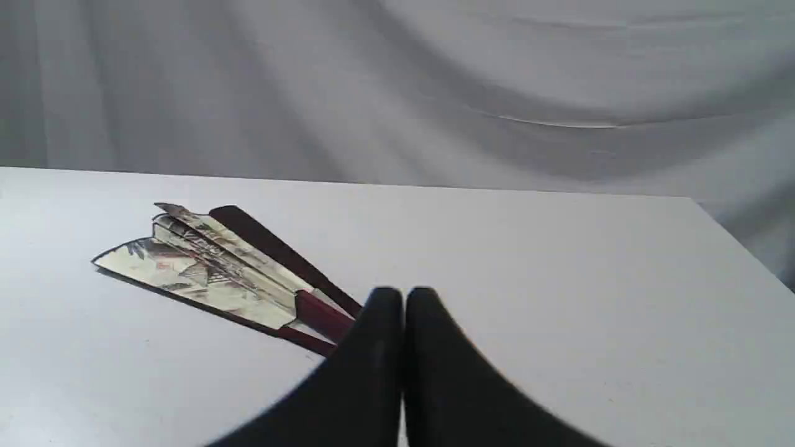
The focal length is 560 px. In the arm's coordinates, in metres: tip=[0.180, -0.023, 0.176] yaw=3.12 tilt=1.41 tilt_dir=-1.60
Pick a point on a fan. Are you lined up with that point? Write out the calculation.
Fan: pixel (210, 270)
Spot straight below the gripper: below the image
Gap right in the image: about -0.158 m
Gap up in the image: about 0.312 m
Image right, in the arm's axes = (cos(yaw), sin(yaw)) = (cos(3.12), sin(3.12)) = (-1.000, 0.022)
Image up, in the arm's axes = (-sin(yaw), cos(yaw)) = (-0.022, -1.000)
Move = gap right * image right + gap up * image up = -0.158 * (-1.000, 0.022) + 0.312 * (-0.022, -1.000) = (0.151, -0.315) m
New position = tip + move = (0.180, -0.023) + (0.151, -0.315) = (0.331, -0.338) m
Length of the move = sqrt(0.151^2 + (-0.315)^2) = 0.349 m
Lined up (within 0.02 m)? 0.349 >= 0.02, so no
